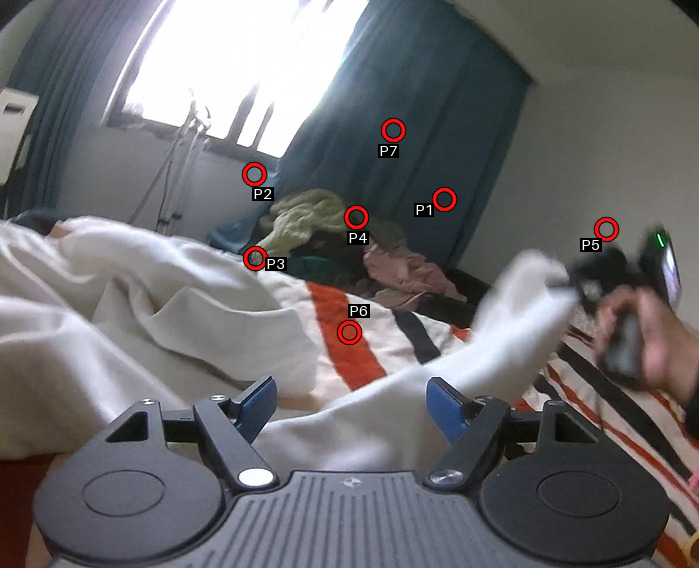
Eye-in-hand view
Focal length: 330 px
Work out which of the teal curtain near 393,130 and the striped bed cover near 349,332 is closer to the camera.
the striped bed cover

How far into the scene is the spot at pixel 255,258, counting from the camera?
1.37m

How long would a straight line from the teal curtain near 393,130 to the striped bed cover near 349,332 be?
1.58m

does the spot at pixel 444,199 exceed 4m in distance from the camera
no

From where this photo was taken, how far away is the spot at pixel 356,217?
1.66m

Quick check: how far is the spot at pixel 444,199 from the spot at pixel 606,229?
1.09m

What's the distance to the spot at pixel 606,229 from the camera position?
1.33m

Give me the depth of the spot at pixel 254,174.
1.56m

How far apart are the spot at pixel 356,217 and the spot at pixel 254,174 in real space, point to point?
0.59m

